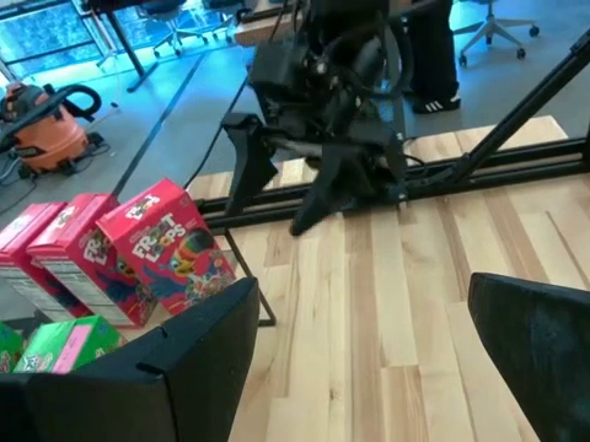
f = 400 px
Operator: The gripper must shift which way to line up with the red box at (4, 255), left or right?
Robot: left
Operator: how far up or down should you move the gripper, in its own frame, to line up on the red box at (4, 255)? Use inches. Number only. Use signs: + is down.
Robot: 3.3
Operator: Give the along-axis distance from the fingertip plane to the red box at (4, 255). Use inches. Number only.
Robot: 8.1
